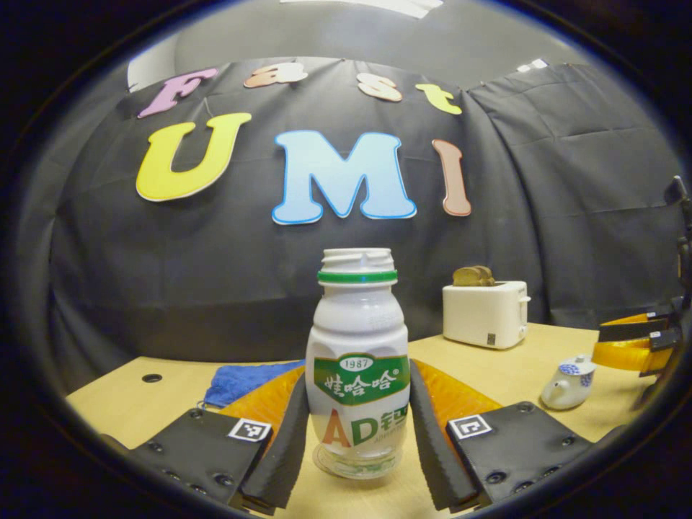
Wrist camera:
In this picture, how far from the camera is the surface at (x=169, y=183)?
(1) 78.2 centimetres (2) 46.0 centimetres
(2) 46.0 centimetres
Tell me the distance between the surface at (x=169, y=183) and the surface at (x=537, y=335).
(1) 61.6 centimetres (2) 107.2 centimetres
(2) 107.2 centimetres
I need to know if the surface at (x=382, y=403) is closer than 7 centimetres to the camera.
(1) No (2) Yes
(1) No
